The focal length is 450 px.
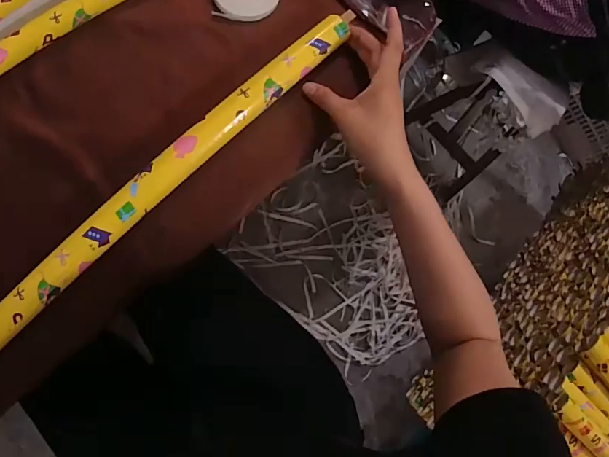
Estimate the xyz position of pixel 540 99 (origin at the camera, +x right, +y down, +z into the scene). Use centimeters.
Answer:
(49.3, -24.7, 80.7)

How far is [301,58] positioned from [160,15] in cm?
15.0

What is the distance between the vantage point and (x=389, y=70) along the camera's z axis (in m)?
0.377

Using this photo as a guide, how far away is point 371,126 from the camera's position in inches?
14.73

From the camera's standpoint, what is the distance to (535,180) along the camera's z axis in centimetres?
139.9

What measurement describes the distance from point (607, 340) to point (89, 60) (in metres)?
0.687

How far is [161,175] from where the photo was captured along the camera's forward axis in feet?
1.146

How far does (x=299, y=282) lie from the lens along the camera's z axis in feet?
3.878

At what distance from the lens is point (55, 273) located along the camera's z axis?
32.5 cm

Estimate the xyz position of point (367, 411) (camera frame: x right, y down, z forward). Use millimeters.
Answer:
(177, 516, 1173)

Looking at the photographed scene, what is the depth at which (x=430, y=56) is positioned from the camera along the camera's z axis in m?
1.355

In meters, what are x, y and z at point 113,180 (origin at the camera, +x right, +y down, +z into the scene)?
(-0.162, -0.037, 0.354)

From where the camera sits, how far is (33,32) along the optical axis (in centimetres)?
33.4

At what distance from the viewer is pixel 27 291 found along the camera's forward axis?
316mm
